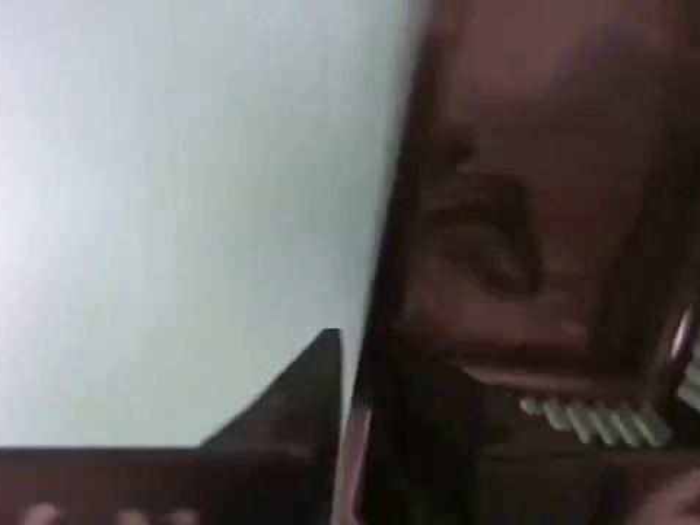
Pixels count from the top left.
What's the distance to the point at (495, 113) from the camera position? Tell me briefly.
About 12.1 centimetres.
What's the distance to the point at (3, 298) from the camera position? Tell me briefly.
About 13.2 centimetres.
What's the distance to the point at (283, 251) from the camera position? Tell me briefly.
About 13.3 centimetres.
